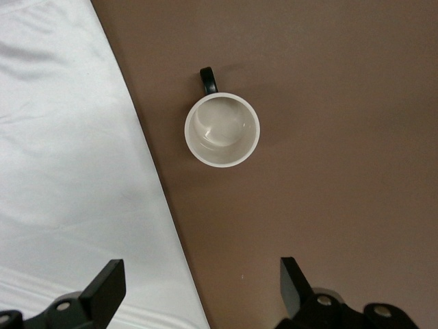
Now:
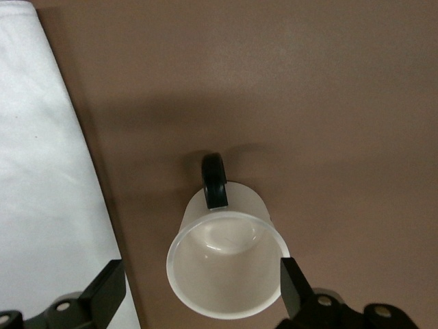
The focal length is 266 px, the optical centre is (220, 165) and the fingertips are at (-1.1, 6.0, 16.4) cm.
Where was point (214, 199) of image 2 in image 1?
[210, 91]
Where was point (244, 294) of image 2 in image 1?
[232, 155]
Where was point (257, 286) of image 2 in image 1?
[241, 151]
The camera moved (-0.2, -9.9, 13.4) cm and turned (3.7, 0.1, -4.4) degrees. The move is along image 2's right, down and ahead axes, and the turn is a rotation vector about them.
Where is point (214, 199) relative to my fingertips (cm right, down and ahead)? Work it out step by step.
Same point in image 1: (210, 91)
Lens distortion: small
Without the rotation = (210, 91) rotated by (-3.7, -0.1, 4.4) degrees = (215, 109)
Shift in y = 109 − 199 = -90 px
Pixels from centre = 109 − 165 = -56 px
Depth = (focal length × move down − pixels from centre × move ahead) ÷ shift = (266 × (-9.9) − (-56) × 13.4) ÷ (-90) = (-2633.4 − (-750.4)) ÷ (-90) = -1883 ÷ (-90) = 20.9 cm
Right of the camera = (x − centre x) × depth ÷ focal length = (214 − 220) × 20.9 ÷ 266 = -0.5 cm
Down from the camera = (y − centre y) × depth ÷ focal length = (199 − 165) × 20.9 ÷ 266 = 2.7 cm
From the fingertips = (right, down, depth) − fingertips = (-0.5, 2.7, 20.9) − (-1.1, 6.0, 16.4) = (0.6, -3.3, 4.5) cm
Between the fingers? no
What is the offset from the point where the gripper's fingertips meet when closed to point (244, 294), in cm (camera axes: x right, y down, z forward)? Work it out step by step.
Same point in image 1: (232, 155)
Lens distortion: small
Without the rotation = (232, 155) rotated by (-3.7, -0.1, 4.4) degrees = (232, 173)
Shift in y = 173 − 294 = -121 px
Pixels from centre = 173 − 165 = 8 px
Depth = (focal length × move down − pixels from centre × move ahead) ÷ shift = (266 × (-9.9) − 8 × 13.4) ÷ (-121) = (-2633.4 − 107.2) ÷ (-121) = -2740.6 ÷ (-121) = 22.6 cm
Right of the camera = (x − centre x) × depth ÷ focal length = (244 − 220) × 22.6 ÷ 266 = 2.0 cm
Down from the camera = (y − centre y) × depth ÷ focal length = (294 − 165) × 22.6 ÷ 266 = 11.0 cm
From the fingertips = (right, down, depth) − fingertips = (2.0, 11.0, 22.6) − (-1.1, 6.0, 16.4) = (3.1, 5.0, 6.2) cm
Between the fingers? no
